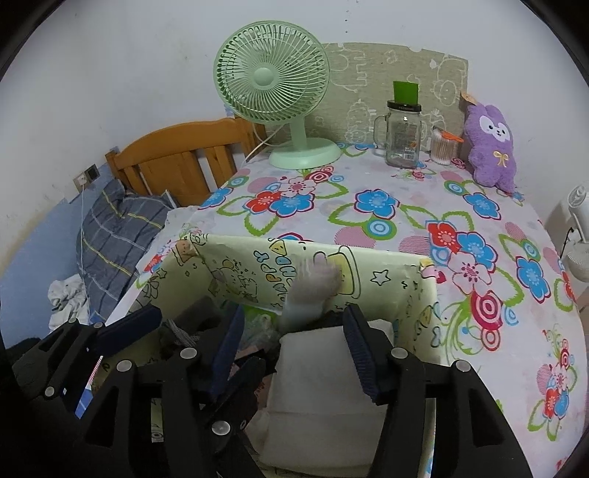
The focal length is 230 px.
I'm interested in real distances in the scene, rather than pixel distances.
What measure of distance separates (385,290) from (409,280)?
0.77 inches

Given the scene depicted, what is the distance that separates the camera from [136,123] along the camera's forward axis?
0.692m

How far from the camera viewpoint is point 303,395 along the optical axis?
9.7cm

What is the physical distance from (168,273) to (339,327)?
0.135 m

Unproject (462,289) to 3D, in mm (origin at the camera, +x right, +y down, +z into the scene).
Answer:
(196, 44, 206)

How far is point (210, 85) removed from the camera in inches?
20.57

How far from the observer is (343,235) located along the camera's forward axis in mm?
297

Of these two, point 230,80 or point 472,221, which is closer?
point 472,221

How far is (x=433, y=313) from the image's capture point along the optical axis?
10.1 centimetres

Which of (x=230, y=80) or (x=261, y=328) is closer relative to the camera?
(x=261, y=328)

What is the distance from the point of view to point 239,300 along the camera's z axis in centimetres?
22.1

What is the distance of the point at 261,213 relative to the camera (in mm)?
364

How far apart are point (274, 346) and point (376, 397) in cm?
9.2

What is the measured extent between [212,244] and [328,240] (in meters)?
0.165

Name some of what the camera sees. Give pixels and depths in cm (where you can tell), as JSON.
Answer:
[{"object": "green desk fan", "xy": [276, 88], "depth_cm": 31.3}, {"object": "purple plush toy", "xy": [491, 147]}, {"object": "folded white cloth", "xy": [324, 390], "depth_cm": 9.7}, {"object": "pale yellow cartoon-print box", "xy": [390, 276], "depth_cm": 14.1}, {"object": "glass mug jar", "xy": [403, 136]}, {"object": "pale sock", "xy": [313, 287], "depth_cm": 15.6}]

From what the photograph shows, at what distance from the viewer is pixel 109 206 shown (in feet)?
2.679

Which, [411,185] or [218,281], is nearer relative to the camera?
[218,281]

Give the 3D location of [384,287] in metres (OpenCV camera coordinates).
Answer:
(0.064, 0.025, 0.148)
